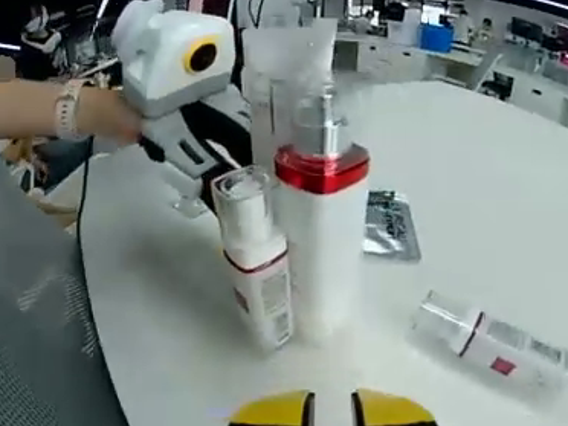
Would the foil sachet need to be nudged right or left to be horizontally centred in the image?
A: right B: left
B: left

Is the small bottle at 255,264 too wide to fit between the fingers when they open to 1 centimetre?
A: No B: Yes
B: Yes

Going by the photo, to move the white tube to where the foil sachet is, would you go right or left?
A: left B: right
B: right

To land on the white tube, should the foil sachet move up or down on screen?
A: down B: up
B: up

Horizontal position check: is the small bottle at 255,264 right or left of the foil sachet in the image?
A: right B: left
B: left

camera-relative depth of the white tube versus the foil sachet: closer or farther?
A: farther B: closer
B: closer

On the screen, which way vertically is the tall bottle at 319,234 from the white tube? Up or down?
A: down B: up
A: down

